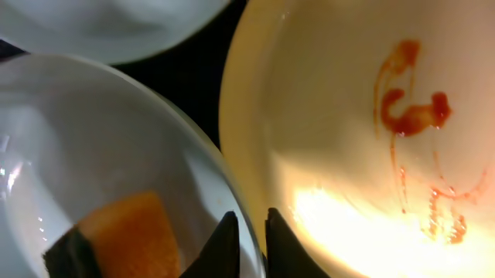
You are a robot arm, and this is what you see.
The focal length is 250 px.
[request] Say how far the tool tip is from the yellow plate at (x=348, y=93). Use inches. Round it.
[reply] From the end effector fingertips to the yellow plate at (x=348, y=93) it is 3 inches.
